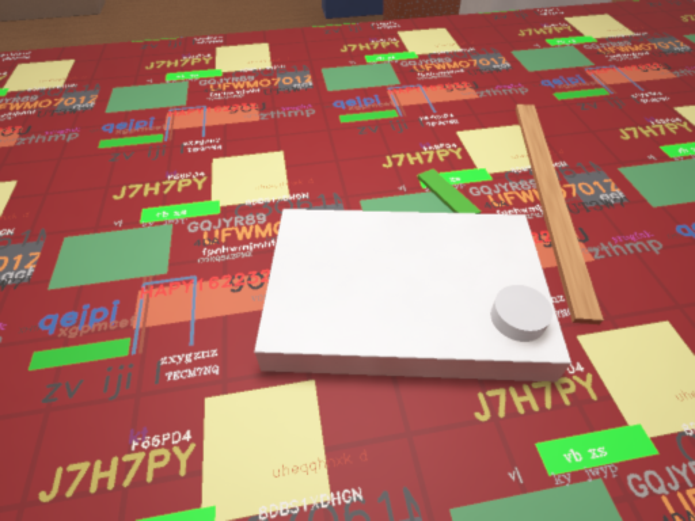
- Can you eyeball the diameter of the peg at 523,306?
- 0.031 meters
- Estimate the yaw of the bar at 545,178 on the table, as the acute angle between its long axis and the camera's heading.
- 6 degrees
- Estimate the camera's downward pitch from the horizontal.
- 49 degrees
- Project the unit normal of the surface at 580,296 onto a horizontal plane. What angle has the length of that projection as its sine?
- 0 degrees
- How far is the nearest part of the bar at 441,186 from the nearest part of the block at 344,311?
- 0.014 meters
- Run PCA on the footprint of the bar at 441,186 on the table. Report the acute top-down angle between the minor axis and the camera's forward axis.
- 60 degrees
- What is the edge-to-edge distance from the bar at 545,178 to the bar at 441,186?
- 0.049 meters
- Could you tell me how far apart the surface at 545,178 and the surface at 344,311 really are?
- 0.218 meters
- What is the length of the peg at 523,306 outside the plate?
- 0.012 meters
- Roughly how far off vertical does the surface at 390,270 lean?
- 90 degrees
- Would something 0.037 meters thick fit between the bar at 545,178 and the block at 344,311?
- no
